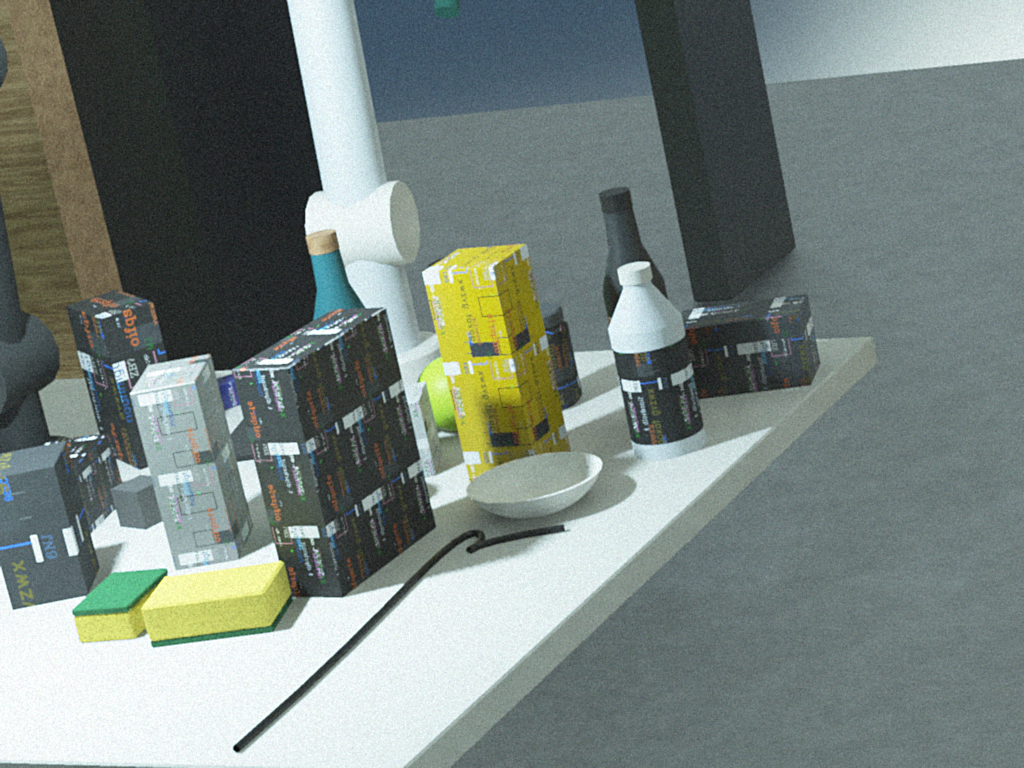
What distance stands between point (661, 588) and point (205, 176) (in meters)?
1.433

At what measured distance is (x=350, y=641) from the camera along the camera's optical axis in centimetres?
246.5

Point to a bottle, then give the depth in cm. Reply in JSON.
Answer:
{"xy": [654, 370], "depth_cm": 273.9}

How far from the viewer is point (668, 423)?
2754 mm

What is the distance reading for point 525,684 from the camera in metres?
2.368

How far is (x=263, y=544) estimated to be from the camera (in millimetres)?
2772

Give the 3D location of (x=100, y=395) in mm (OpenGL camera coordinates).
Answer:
(-428, -12, -3120)

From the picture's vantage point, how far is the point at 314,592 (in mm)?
2601

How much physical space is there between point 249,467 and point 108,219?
2492mm

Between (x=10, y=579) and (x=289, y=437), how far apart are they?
34.7 cm

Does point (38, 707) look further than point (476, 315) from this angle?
No

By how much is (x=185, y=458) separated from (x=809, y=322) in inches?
24.86

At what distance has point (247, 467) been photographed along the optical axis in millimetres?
3016

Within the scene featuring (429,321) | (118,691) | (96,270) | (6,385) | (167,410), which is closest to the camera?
(118,691)

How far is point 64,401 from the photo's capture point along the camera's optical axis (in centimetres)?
341.1

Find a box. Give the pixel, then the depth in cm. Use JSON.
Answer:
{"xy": [192, 462], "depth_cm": 271.9}

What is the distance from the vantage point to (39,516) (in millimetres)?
2714

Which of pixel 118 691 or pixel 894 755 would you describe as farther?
pixel 894 755

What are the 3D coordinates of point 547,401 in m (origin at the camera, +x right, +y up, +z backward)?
(0.033, -0.016, -2.797)
